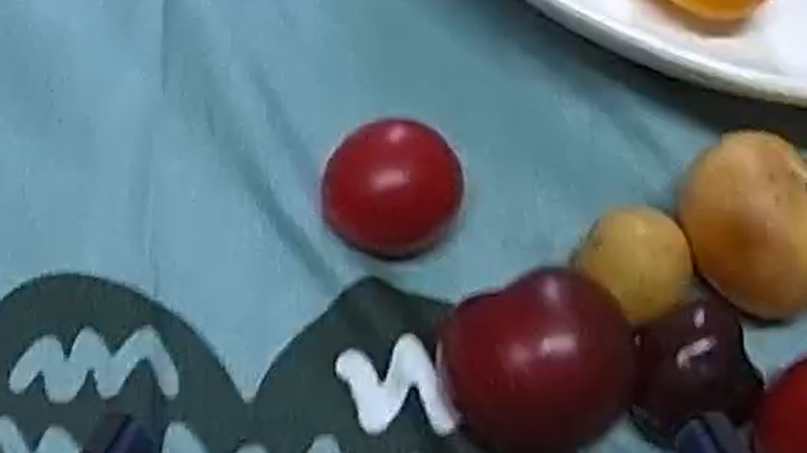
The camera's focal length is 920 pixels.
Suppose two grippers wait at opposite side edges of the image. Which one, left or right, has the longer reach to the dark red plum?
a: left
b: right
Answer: a
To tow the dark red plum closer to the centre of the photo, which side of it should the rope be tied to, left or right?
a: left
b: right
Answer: a
